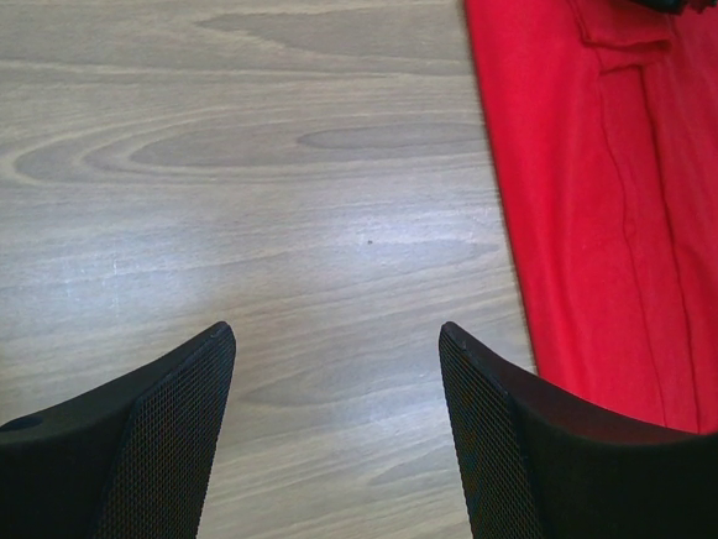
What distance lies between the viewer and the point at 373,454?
11.79 inches

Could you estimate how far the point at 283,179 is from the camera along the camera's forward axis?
0.959 ft

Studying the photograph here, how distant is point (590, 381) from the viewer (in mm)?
344

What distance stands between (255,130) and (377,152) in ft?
0.255

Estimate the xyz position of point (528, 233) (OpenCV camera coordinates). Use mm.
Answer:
(117, -25, 335)

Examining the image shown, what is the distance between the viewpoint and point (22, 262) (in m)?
0.250

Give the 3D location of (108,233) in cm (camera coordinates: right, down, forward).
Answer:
(-13.8, -2.0, 26.2)

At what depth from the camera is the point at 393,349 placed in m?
0.307

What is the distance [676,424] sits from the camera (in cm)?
36.8

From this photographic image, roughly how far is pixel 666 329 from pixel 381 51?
29.6 cm

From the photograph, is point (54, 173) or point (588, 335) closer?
point (54, 173)

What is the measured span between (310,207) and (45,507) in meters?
0.246

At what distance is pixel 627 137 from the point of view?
36.5cm

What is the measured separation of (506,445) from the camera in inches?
3.36

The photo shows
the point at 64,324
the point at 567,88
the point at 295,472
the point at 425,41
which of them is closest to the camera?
the point at 64,324

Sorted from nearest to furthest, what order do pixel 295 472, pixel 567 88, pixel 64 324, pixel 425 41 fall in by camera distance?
pixel 64 324 < pixel 295 472 < pixel 425 41 < pixel 567 88

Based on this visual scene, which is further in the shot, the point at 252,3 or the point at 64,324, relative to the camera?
the point at 252,3

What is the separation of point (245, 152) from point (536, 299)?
21.5cm

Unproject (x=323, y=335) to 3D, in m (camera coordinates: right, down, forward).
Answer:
(-0.022, 0.040, 0.294)

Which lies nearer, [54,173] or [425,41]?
[54,173]

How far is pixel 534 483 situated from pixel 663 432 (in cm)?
1.9

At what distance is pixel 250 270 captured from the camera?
28.4 centimetres

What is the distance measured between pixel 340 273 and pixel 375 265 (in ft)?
0.076
